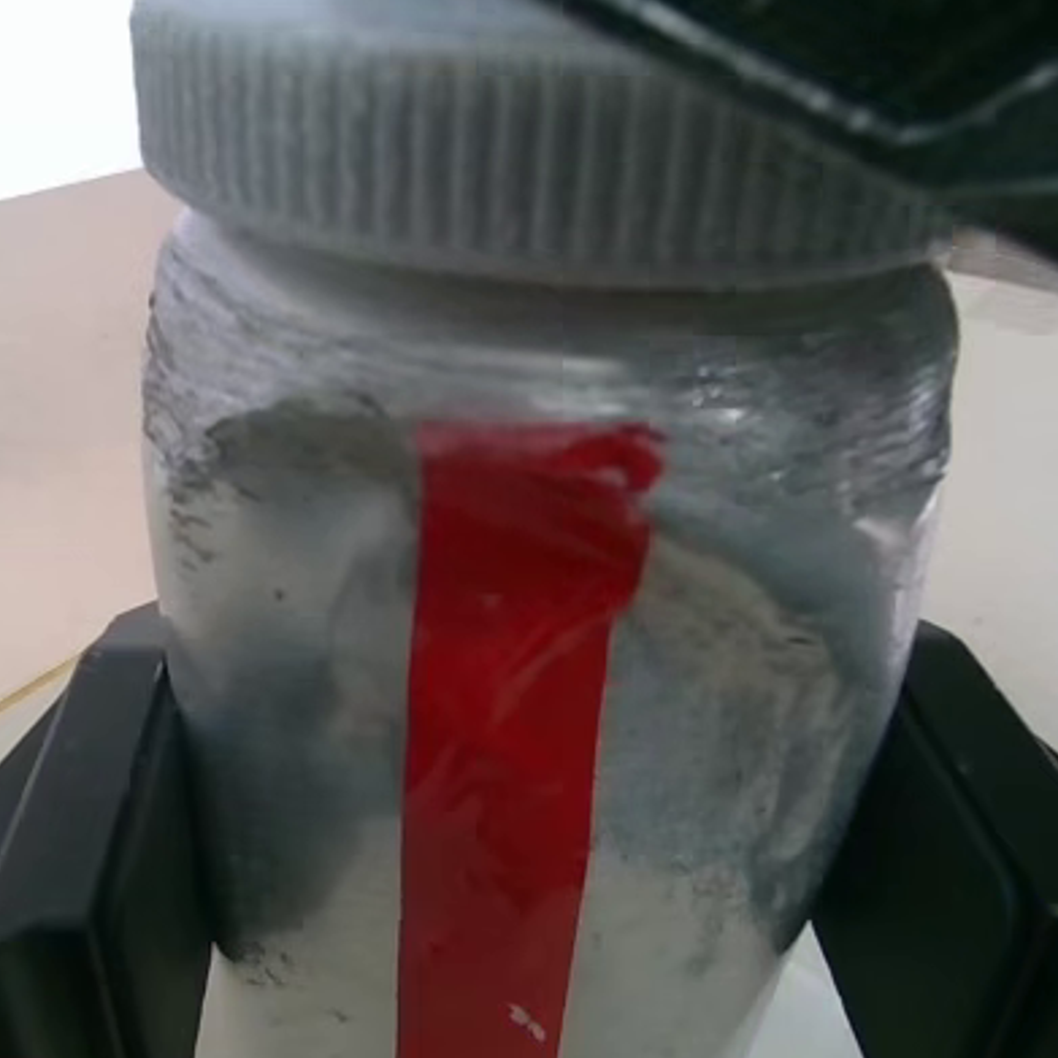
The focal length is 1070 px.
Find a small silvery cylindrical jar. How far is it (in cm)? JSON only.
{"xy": [547, 374], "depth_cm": 5.5}
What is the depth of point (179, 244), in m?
0.062
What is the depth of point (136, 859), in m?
0.063
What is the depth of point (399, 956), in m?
0.071
